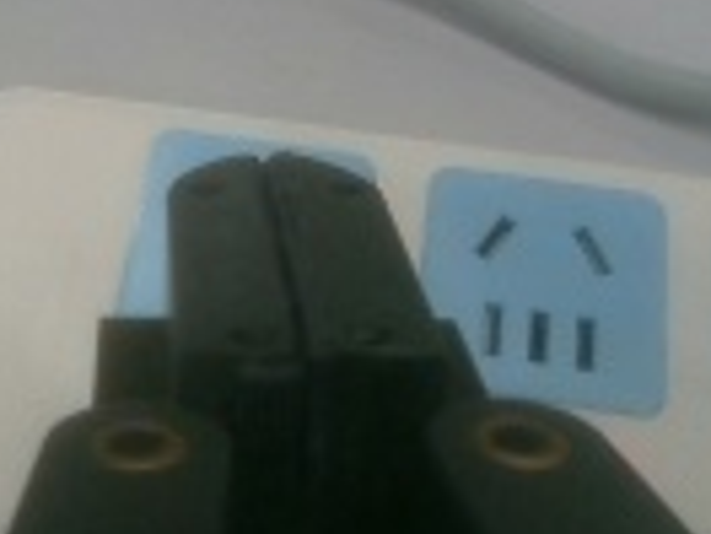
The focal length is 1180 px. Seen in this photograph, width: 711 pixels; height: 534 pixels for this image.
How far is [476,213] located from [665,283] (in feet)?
0.091

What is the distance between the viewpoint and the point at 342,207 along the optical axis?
11.6 centimetres

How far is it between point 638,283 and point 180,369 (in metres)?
0.104

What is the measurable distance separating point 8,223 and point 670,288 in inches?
3.79

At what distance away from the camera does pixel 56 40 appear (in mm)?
219

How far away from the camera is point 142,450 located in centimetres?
7.5

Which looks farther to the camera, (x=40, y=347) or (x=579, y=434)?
(x=40, y=347)

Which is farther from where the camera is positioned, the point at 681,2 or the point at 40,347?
the point at 681,2

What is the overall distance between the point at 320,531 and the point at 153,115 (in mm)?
109

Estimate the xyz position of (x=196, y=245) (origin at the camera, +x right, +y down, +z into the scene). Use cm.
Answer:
(-1.4, -0.2, 10.3)

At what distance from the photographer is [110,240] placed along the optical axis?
0.171 m

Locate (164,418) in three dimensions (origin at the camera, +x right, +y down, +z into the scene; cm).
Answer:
(-1.3, 1.0, 7.7)

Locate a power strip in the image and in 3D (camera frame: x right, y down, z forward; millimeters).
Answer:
(638, 337), at (38, 9, 172)

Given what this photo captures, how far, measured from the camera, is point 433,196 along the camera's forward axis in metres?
0.178

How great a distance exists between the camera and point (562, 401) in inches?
6.58

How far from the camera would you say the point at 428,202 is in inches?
7.00

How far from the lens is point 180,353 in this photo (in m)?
0.085
